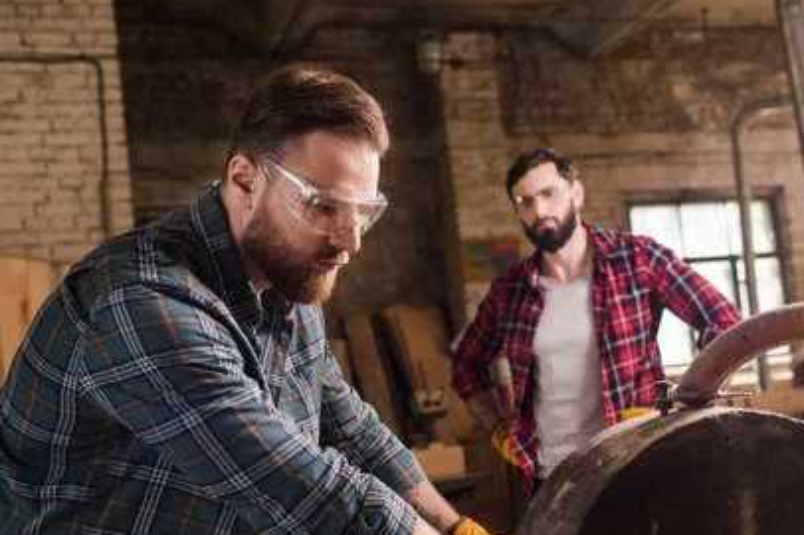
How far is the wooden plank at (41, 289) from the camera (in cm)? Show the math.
Edge pixels: (28, 259), (28, 323)
True span ~ 34.4 cm
Apparent span = 323 - 259 = 64 px
Focal length ~ 1010 px
Distance from the camera = focal length * true span / apparent span = 1010 * 34.4 / 64 = 542.9 cm
